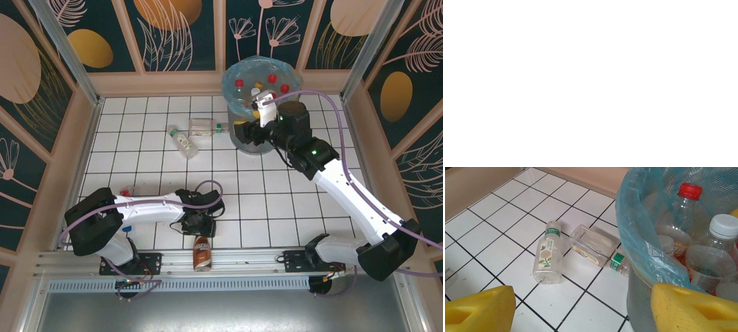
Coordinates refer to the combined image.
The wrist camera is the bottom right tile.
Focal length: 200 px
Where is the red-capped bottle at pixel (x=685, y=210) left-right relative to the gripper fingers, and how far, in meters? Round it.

Looks like 0.17 m right.

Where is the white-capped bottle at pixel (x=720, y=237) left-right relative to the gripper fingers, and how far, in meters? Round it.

Looks like 0.18 m right.

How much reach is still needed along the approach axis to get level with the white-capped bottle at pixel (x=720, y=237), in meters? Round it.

I'd say 0.15 m.

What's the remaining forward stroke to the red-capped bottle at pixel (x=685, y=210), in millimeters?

I'd say 223 mm.

